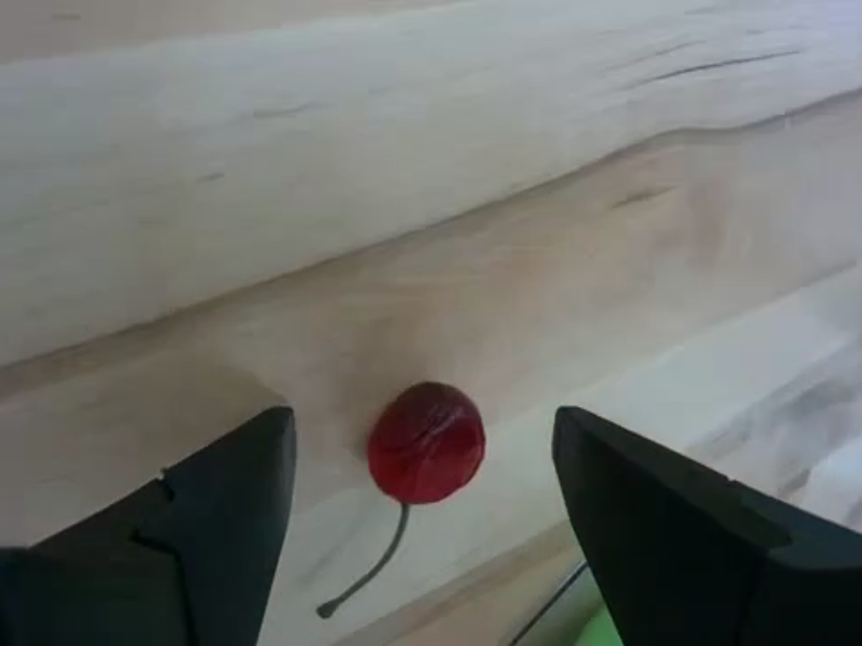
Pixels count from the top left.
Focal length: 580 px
Prompt: Distance between end-effector fingertips and the small red cherry at 426,442, in inches?
Response: about 0.1 inches

